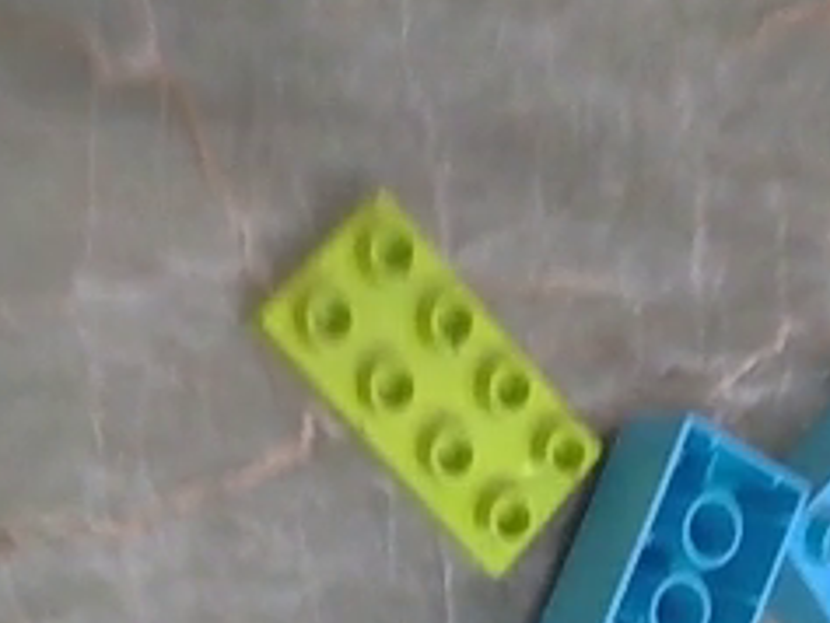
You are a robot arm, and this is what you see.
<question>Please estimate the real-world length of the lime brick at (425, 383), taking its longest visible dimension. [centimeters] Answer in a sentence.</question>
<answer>At its longest, the lime brick at (425, 383) measures roughly 6.5 cm.</answer>
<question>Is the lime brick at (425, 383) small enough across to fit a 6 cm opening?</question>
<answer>Yes.</answer>
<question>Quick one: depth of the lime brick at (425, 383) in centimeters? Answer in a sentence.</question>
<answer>As far as I can tell, the lime brick at (425, 383) is 23.7 cm from the camera.</answer>
